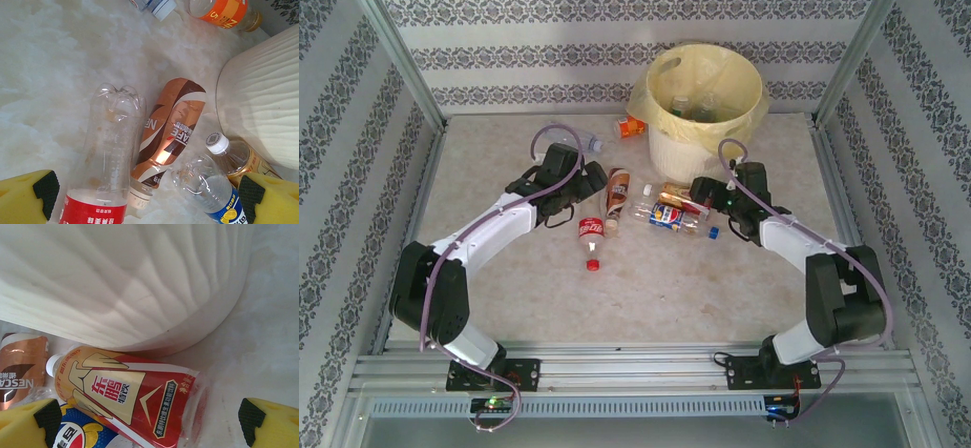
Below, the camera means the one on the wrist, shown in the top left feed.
(1) Which is nearer to the camera, would you say: the spot at (x=94, y=27) or the red-label bottle near (x=107, y=149)?
Solution: red-label bottle near (x=107, y=149)
(2) What's the depth to the spot at (x=183, y=158), in centimetres? Roughly is fine.
Solution: 28
(3) So how far away from us is the spot at (x=158, y=89) in this picture, in centimetres? Roughly is fine.
Solution: 27
(4) From where this photo was taken, how far away is the spot at (x=132, y=97), in centimetres? Roughly is fine.
Solution: 20
